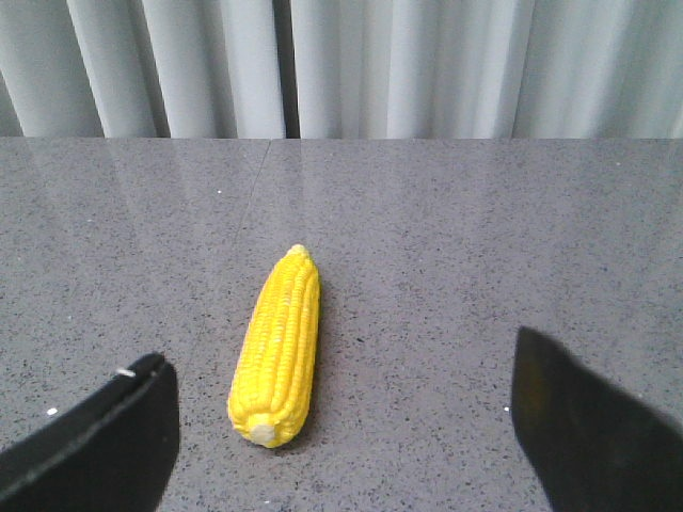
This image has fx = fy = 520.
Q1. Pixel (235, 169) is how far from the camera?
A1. The camera sees pixel (235, 169) at a depth of 63 centimeters.

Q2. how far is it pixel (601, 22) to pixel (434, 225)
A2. Pixel (601, 22) and pixel (434, 225) sit about 32 centimeters from each other.

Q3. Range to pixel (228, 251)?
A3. By my estimate, pixel (228, 251) is 49 centimeters from the camera.

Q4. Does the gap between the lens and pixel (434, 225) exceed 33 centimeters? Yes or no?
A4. yes

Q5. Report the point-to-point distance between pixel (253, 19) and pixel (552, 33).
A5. A straight line from pixel (253, 19) to pixel (552, 33) would be 35 centimeters long.

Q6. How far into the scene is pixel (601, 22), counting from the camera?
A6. The range from the camera to pixel (601, 22) is 61 centimeters.

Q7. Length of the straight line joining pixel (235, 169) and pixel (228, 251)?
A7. The 3D distance between pixel (235, 169) and pixel (228, 251) comes to 17 centimeters.

